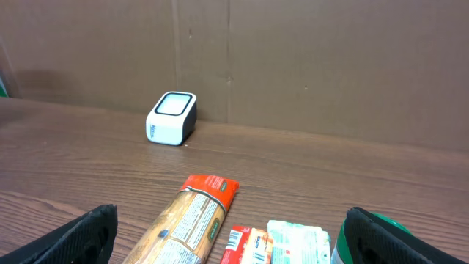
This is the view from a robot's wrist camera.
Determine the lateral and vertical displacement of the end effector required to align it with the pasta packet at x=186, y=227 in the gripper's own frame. 55 millimetres left, then 147 millimetres down
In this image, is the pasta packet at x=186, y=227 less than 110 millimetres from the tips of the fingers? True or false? false
